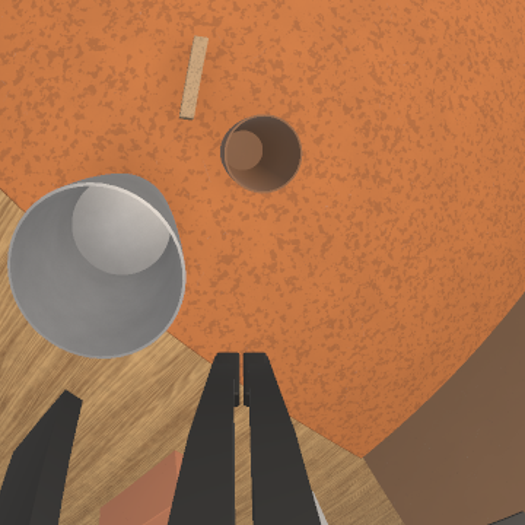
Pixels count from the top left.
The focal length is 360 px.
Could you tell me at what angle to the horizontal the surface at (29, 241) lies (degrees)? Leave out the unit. 88
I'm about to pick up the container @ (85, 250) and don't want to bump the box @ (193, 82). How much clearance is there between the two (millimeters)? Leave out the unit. 58
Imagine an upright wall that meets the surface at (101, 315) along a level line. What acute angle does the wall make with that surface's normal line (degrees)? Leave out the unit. 87
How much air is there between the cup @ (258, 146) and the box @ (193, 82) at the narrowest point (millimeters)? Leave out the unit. 29
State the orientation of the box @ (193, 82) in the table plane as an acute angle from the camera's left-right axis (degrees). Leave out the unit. 80
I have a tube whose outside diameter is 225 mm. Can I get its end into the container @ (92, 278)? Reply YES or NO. NO
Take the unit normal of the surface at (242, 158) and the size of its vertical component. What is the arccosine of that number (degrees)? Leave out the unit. 0
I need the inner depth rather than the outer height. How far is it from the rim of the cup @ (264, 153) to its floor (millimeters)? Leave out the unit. 77
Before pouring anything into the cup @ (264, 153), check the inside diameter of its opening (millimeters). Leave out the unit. 52
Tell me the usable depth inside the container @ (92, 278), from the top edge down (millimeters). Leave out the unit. 125
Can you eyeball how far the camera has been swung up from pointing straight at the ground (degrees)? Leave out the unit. 24
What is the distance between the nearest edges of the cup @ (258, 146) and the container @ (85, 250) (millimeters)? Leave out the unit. 48
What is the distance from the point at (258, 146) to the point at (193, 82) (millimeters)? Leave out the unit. 83
